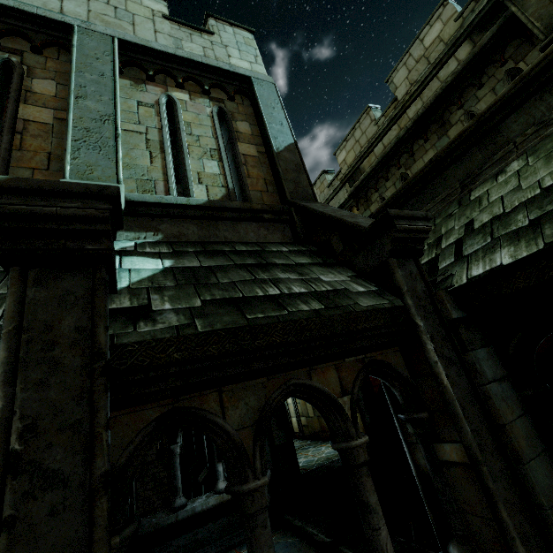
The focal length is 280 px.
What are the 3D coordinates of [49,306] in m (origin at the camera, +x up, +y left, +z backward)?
(-0.18, 1.37, -1.71)

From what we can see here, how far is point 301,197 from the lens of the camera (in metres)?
5.06

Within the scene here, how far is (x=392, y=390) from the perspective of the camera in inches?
126

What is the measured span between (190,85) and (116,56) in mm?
1317

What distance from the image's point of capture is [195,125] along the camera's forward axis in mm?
5158

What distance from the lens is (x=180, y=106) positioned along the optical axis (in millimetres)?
5177

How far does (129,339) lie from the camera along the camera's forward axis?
1857 millimetres

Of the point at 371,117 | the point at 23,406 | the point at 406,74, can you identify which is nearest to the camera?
the point at 23,406

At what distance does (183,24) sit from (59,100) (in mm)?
3576

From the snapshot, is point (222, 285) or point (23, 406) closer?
point (23, 406)

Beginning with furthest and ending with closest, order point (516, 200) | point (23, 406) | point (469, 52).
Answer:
1. point (469, 52)
2. point (516, 200)
3. point (23, 406)

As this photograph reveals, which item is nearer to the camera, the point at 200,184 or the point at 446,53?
the point at 200,184

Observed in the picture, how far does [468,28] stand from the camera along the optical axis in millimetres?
6724

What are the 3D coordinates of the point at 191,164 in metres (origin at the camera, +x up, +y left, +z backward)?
(1.88, 1.43, -4.71)

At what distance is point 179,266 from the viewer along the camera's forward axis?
3.05 meters

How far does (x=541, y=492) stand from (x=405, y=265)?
226 centimetres

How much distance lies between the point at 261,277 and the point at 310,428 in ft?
37.6

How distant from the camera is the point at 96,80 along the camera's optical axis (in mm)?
4370

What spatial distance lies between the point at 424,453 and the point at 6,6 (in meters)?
8.34

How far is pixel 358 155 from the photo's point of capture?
10.3 meters

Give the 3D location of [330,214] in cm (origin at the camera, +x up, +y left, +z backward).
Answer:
(87, -75, -391)

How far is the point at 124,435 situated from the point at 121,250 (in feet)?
6.58

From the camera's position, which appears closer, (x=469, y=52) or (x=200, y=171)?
(x=200, y=171)
